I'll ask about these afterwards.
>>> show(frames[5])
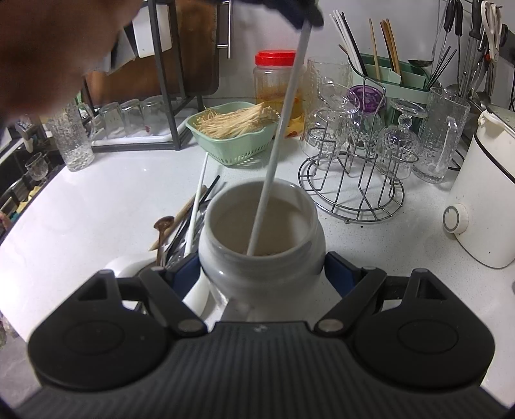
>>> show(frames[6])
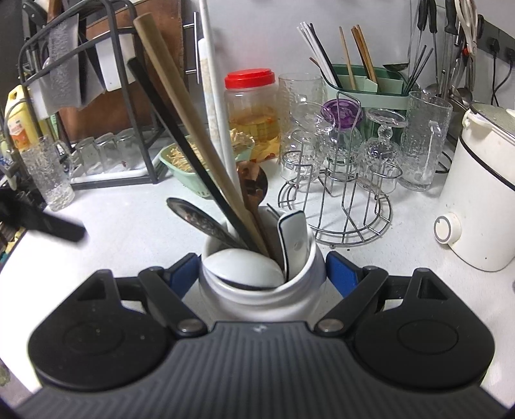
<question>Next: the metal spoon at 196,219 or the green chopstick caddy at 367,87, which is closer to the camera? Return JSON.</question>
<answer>{"answer": "metal spoon"}</answer>
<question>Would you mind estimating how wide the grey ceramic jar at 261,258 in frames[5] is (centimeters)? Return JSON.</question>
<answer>{"answer_cm": 6.6}</answer>
